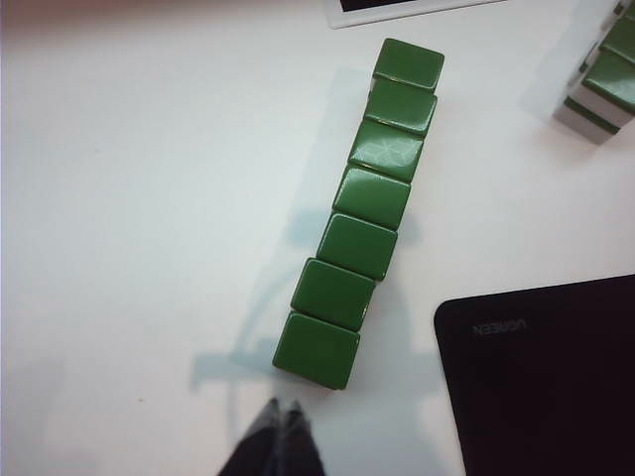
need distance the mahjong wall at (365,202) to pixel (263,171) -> 92 millimetres.
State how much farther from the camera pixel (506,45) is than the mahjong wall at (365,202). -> 90 millimetres.
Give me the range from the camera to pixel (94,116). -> 338 millimetres.
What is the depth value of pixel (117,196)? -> 322 millimetres.
